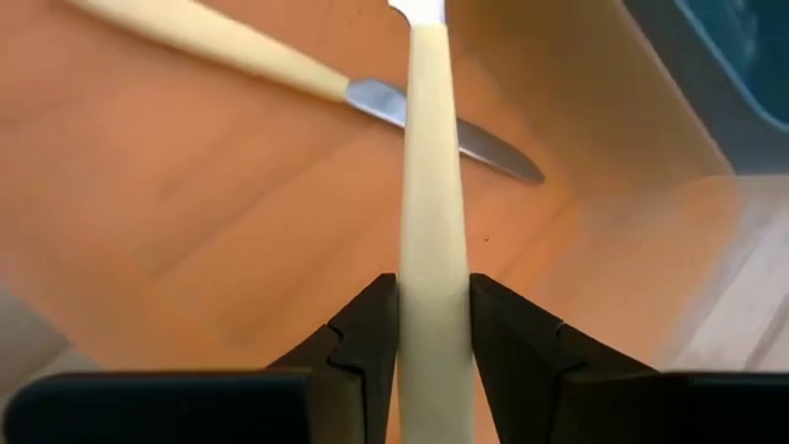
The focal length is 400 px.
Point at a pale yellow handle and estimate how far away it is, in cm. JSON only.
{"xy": [434, 361], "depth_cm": 9.2}
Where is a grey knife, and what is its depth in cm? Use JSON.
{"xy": [179, 24], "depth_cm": 14.0}
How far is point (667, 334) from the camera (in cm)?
22.8
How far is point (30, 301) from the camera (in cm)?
12.9
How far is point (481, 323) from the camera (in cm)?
9.0
